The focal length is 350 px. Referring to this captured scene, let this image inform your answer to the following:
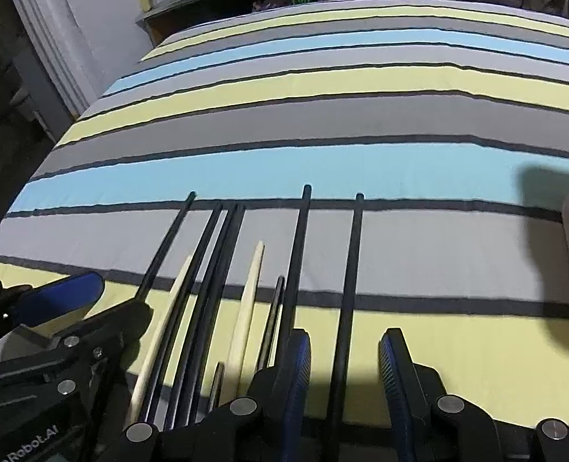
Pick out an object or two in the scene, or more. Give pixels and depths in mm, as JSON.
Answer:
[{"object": "striped cloth", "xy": [288, 113], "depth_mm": 240}]

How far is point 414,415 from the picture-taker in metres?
0.069

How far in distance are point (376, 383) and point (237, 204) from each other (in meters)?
0.121

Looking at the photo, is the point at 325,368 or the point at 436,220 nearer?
the point at 325,368

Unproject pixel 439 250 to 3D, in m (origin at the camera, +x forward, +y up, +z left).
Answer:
(0.140, -0.008, -0.067)

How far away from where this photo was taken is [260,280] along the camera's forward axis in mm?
157

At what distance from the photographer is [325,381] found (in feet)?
0.395

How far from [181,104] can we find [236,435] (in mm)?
302

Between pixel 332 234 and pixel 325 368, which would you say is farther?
pixel 332 234

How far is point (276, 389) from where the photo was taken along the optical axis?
0.273 feet

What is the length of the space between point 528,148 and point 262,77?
227 mm

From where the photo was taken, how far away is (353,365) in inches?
4.76

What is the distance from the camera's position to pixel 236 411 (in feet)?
0.245

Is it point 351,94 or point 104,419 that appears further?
point 351,94

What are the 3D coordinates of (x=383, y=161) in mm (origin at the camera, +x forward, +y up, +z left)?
(184, 39, -54)

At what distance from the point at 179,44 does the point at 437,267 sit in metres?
0.516

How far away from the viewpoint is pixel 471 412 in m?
0.064

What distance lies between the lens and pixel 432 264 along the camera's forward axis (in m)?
0.137
